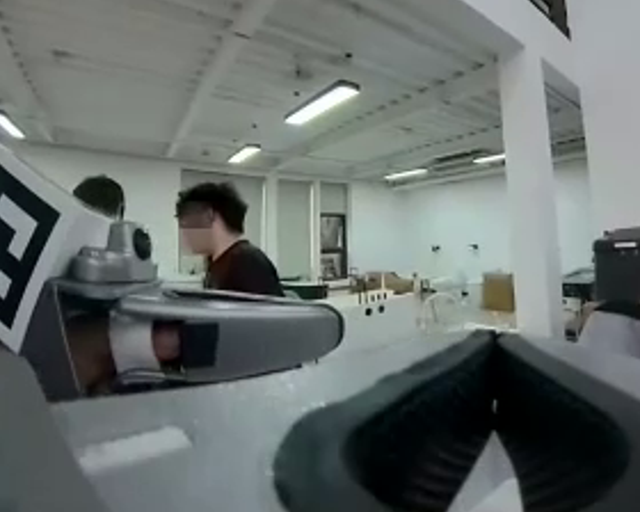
The 3D distance between the point at (286, 40) and the point at (588, 60) comes to 2.48 metres.
The distance between the lens and the point at (579, 65) is 1.98 metres.
Seen from the camera, the point at (588, 60) lies at a depth of 1.90 metres.
